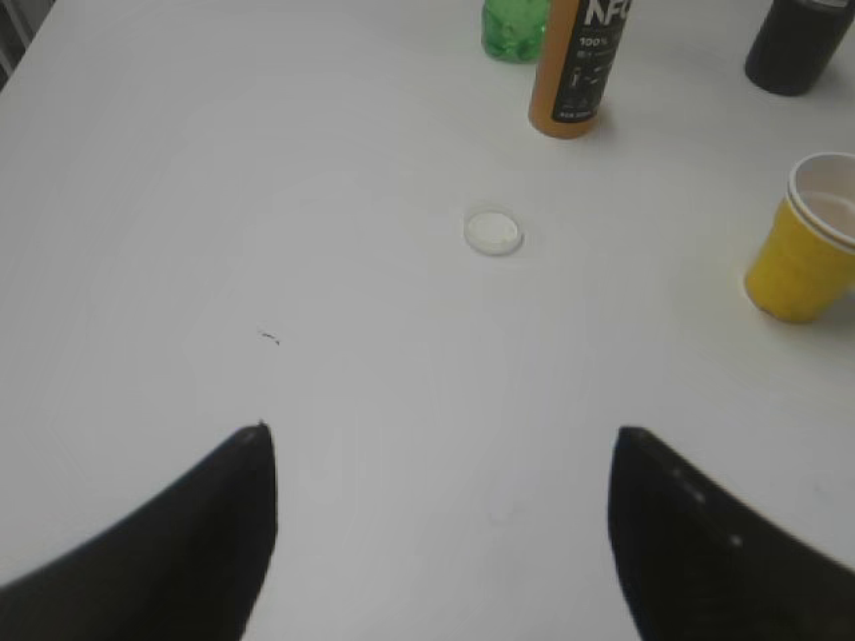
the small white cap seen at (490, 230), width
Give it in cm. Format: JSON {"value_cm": 3.8}
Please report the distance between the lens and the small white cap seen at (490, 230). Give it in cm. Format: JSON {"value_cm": 44.0}
